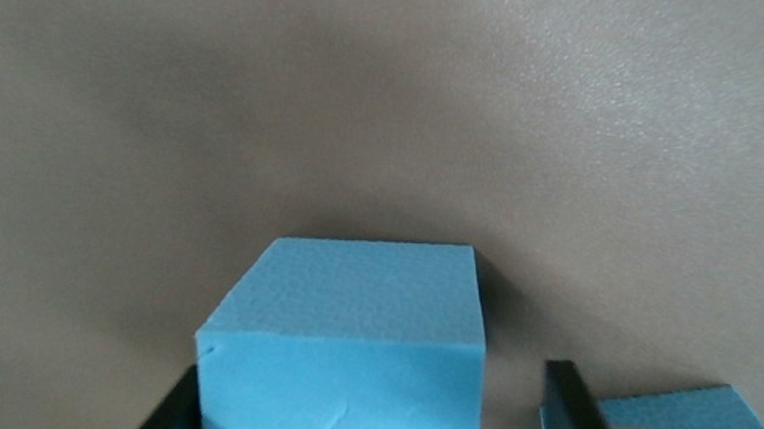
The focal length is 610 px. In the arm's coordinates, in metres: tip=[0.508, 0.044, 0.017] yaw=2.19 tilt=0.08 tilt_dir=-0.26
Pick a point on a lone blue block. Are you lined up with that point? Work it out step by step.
Lone blue block: at (342, 389)
Where the gripper would land: (383, 378)
Offset right in the image ≈ -0.004 m
Offset up in the image ≈ 0.021 m
Image right, in the arm's axes = (cos(yaw), sin(yaw)) = (cos(2.19), sin(2.19)) = (-0.580, 0.814)
Image up, in the arm's axes = (-sin(yaw), cos(yaw)) = (-0.814, -0.580)
Move = offset right × image right + offset up × image up = -0.004 × (-0.580, 0.814) + 0.021 × (-0.814, -0.580) = (-0.015, -0.015) m
Target = tip + move = (0.508, 0.044) + (-0.015, -0.015) = (0.493, 0.029) m
Distance to move = √((-0.015)² + (-0.015)²) = 0.021 m
Lined up (within 0.02 m)? 0.021 ≥ 0.02, so no
